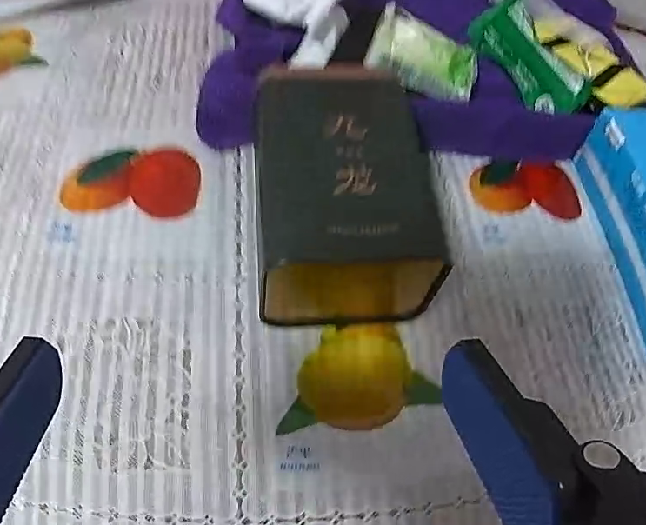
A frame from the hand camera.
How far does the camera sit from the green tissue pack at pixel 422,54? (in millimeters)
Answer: 317 millimeters.
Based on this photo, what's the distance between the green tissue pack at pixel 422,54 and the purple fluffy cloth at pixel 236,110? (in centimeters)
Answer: 12.6 centimeters.
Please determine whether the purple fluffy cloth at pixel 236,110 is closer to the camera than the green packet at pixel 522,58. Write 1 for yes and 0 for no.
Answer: 1
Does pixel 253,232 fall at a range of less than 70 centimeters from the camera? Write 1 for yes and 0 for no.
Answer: 1
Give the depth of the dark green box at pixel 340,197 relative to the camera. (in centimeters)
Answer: 22.3 centimeters.
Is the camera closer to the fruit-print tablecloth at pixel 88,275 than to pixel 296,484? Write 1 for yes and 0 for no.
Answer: 0
